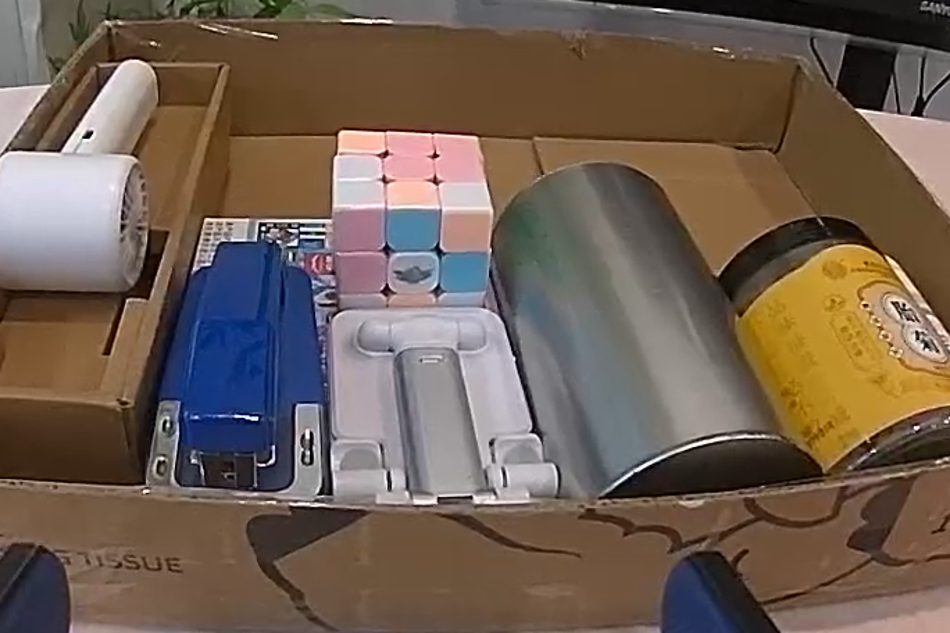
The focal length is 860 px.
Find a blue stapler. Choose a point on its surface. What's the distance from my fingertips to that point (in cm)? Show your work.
Where the fingertips would meet: at (356, 525), depth ≈ 13.1 cm
Blue stapler: at (243, 375), depth ≈ 24.6 cm
Ahead = object depth − fingertip depth = 24.6 − 13.1 = 11.5 cm
Right of the fingertips ≈ -3.3 cm
Down from the fingertips ≈ -1.4 cm
Distance = √(ahead² + right² + down²) = √(11.5² + (-3.3)² + (-1.4)²) = 12.0 cm
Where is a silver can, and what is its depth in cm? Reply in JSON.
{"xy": [645, 394], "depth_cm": 23.4}
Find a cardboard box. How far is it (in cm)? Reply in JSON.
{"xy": [11, 407], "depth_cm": 24.0}
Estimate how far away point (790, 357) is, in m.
0.257
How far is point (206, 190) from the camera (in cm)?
37.7
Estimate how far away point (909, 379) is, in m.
0.228
